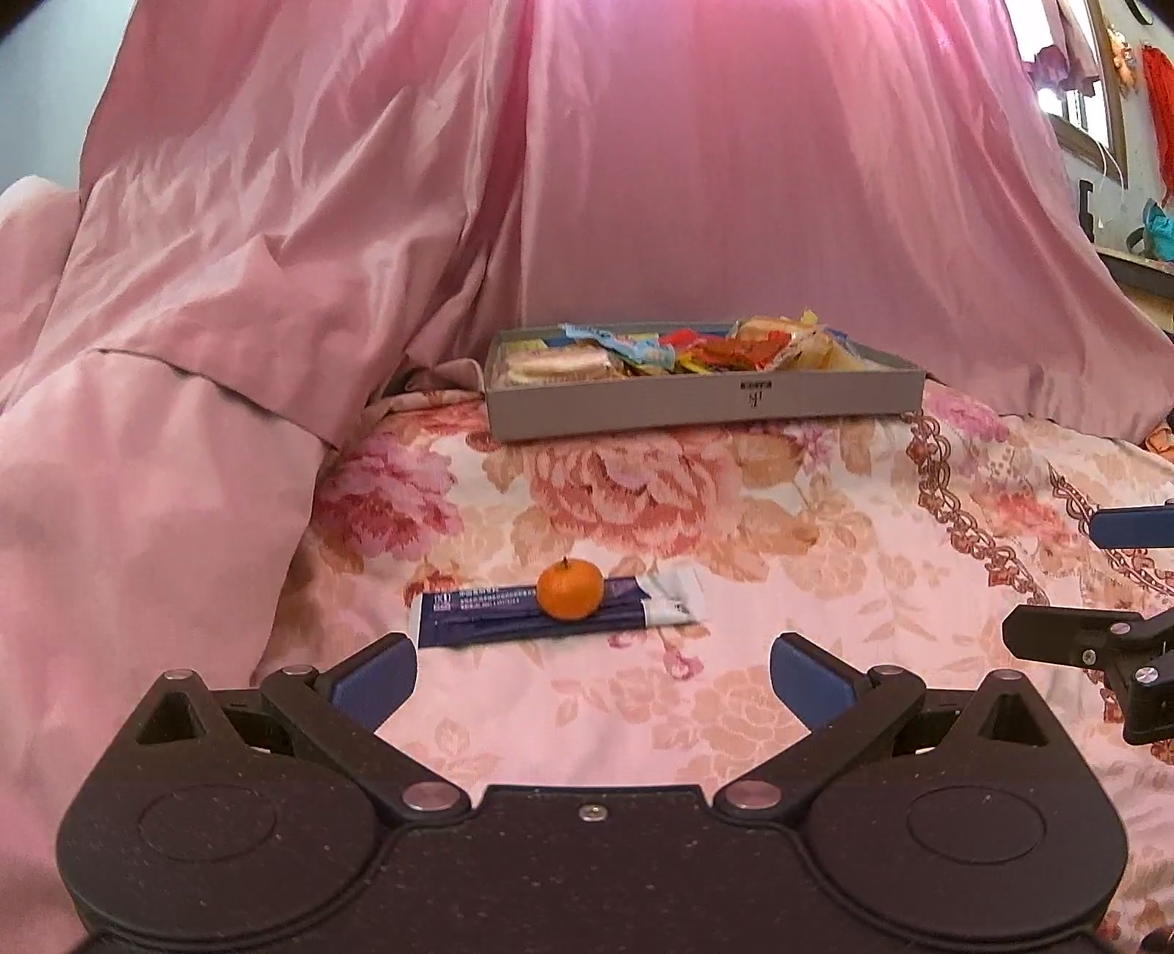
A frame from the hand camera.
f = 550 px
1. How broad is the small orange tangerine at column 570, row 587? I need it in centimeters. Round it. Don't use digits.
four centimetres
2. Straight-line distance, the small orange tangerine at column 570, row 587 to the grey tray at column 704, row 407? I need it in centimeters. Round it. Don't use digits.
sixteen centimetres
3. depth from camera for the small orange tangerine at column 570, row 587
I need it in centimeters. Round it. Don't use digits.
twenty-nine centimetres
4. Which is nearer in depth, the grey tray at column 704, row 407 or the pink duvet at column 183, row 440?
the pink duvet
